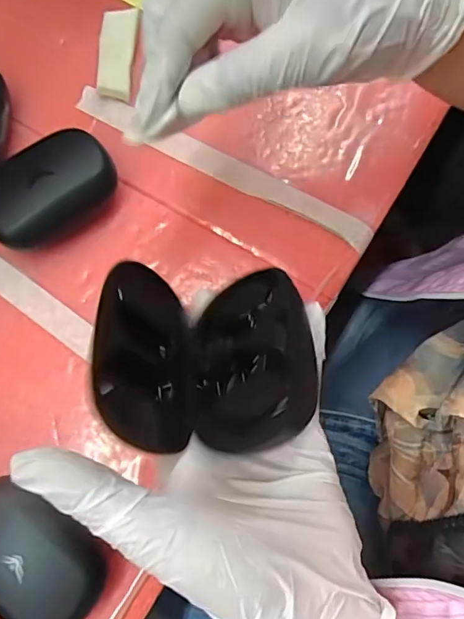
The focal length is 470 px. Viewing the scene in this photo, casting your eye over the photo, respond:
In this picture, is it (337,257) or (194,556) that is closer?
(194,556)

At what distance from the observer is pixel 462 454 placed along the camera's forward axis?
0.607 feet

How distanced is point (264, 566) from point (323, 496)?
4.0 centimetres

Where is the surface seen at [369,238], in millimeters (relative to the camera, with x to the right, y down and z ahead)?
(90, -46, 314)

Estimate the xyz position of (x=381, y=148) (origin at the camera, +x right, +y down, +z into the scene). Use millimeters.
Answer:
(100, -108, 325)

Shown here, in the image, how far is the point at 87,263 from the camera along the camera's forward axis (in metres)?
0.30

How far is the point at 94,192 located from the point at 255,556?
222 mm

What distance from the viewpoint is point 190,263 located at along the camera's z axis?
0.31m

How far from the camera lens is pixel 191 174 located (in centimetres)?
31.8

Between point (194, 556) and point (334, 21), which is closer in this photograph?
point (194, 556)

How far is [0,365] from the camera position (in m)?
0.28

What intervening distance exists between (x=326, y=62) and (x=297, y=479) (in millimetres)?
170

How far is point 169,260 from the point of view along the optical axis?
12.07 inches

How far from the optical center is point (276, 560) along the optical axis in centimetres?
16.3

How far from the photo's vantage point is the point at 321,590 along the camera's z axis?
6.56 inches

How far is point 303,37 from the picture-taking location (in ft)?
0.62

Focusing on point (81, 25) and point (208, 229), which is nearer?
point (208, 229)

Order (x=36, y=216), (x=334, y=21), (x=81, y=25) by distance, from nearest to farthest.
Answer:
(x=334, y=21), (x=36, y=216), (x=81, y=25)

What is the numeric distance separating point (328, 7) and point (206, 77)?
0.174 feet

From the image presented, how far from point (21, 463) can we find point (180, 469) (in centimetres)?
6.2

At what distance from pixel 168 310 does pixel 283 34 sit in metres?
0.13

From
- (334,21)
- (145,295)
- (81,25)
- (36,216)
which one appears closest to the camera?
(334,21)

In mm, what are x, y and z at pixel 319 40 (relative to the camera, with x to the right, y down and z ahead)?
(34, -105, 190)
